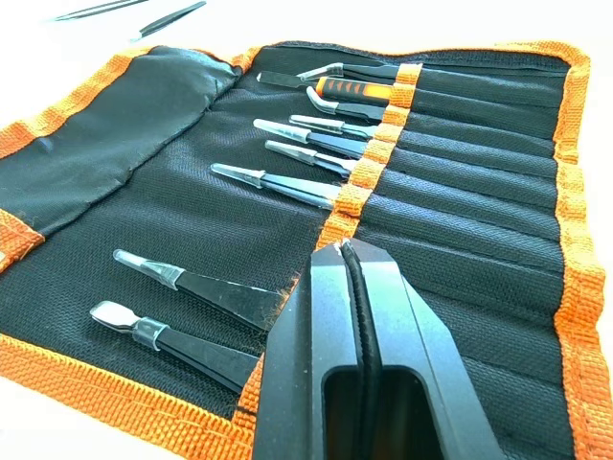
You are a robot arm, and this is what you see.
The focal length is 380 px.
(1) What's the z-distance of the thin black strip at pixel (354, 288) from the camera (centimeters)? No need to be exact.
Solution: 7 cm
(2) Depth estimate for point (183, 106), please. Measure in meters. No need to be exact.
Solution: 0.19 m
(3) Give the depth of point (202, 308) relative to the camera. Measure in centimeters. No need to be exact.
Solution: 12 cm
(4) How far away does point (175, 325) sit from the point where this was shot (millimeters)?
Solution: 112 mm
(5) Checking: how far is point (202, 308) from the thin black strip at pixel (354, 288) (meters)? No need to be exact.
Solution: 0.06 m
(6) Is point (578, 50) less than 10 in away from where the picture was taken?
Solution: yes
